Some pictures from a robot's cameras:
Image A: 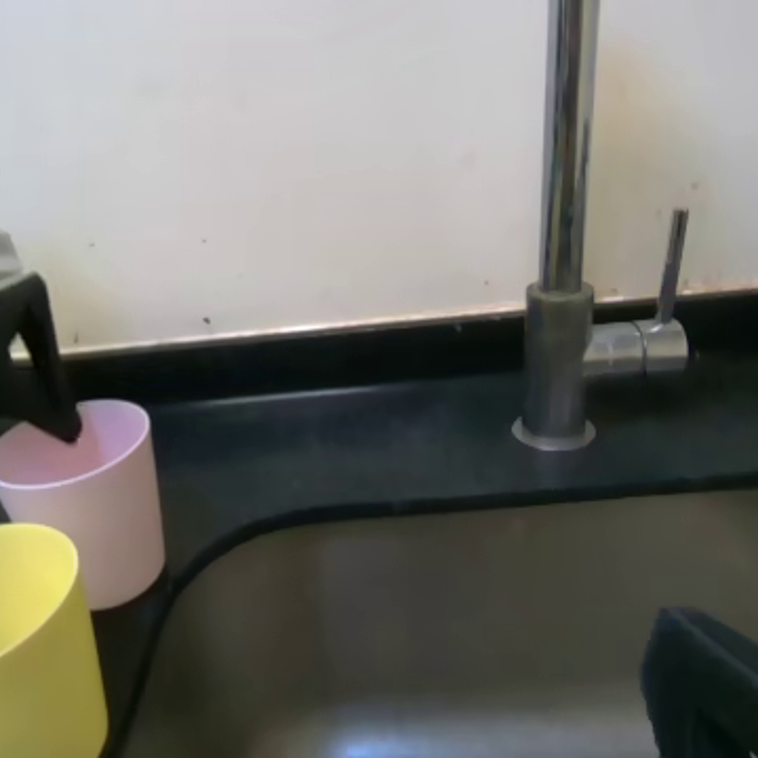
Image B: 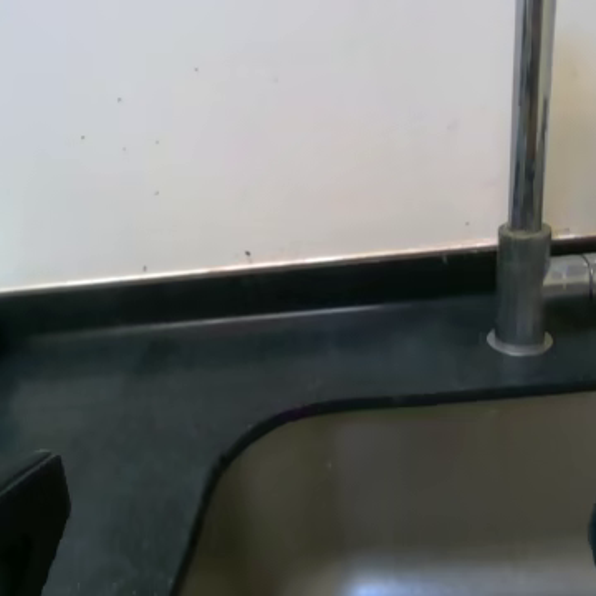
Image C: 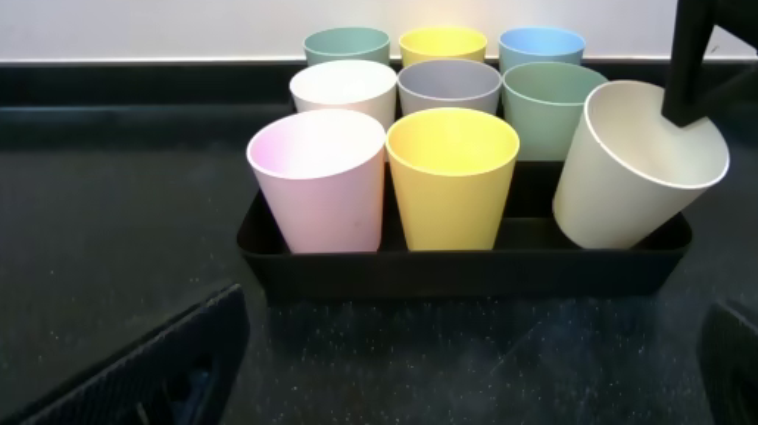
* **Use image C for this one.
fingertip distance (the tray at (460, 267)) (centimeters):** 17
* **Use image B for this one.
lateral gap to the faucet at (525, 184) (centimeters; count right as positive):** +13
